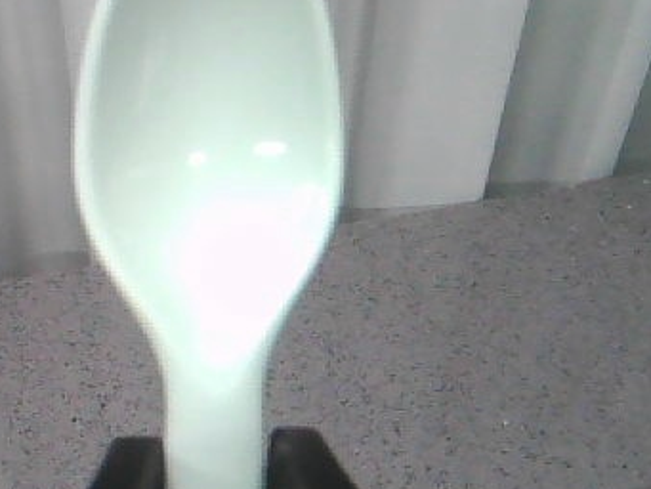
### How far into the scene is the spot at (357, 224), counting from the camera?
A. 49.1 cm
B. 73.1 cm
B

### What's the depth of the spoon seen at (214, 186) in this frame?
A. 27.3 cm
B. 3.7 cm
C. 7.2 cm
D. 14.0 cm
D

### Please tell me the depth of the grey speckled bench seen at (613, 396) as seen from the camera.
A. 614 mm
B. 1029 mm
A

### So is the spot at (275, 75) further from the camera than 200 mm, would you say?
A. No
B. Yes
A

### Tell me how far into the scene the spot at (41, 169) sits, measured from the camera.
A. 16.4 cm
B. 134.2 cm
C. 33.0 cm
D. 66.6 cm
D

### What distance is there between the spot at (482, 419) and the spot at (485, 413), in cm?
0.6 cm.

